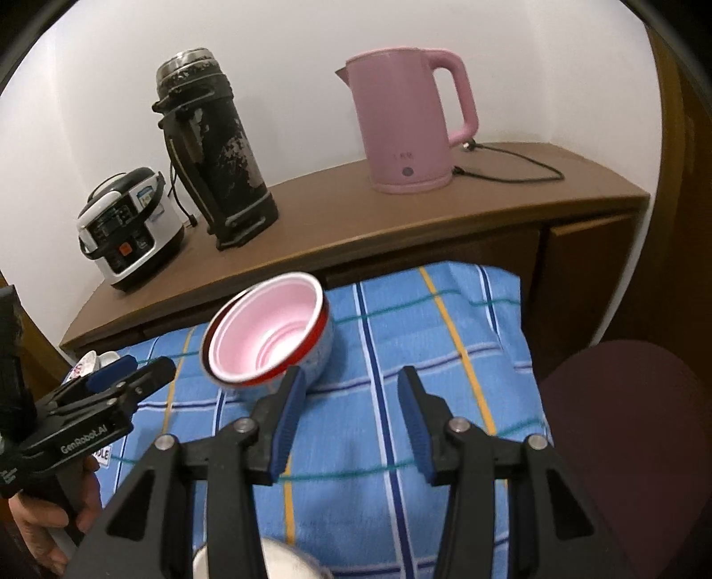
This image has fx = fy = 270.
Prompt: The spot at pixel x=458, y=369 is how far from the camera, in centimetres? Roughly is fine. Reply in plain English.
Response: Depth: 21 centimetres.

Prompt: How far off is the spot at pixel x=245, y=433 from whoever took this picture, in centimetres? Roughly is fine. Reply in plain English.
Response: It's roughly 7 centimetres from the lens.

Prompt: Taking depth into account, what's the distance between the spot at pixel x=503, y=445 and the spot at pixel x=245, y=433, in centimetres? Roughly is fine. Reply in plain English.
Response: Looks like 8 centimetres.

